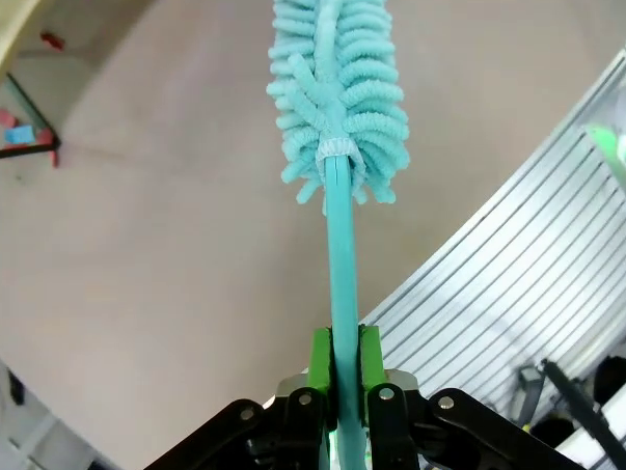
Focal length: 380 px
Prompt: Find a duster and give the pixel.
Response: x=338, y=71

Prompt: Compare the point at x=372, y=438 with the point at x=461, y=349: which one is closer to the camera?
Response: The point at x=372, y=438.

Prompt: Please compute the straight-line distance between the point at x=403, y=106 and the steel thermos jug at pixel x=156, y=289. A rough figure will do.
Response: Not in this picture.

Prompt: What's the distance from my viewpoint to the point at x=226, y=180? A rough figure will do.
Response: Around 0.37m.

